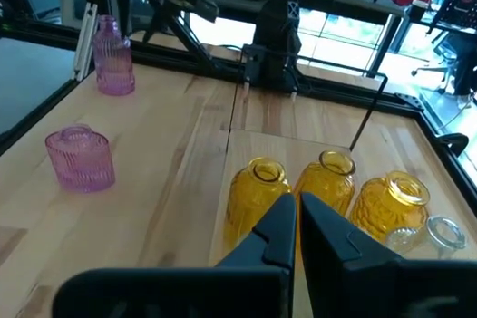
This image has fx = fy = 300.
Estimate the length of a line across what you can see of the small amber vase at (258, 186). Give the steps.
Physical span ~ 7.8 cm
Edges: (225, 219), (281, 165)
Span in pixels = sqrt((281 - 225)**2 + (219 - 165)**2) = 78 px
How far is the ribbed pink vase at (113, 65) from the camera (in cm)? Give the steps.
Physical span ~ 13.7 cm
Edges: (107, 15), (117, 95)
Span in pixels = sqrt((117 - 107)**2 + (95 - 15)**2) = 81 px
Depth = focal length * physical span / span in pixels = 300 * 13.7 / 81 = 50.7 cm
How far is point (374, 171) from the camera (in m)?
0.532
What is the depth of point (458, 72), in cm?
308.6
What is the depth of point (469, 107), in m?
3.095
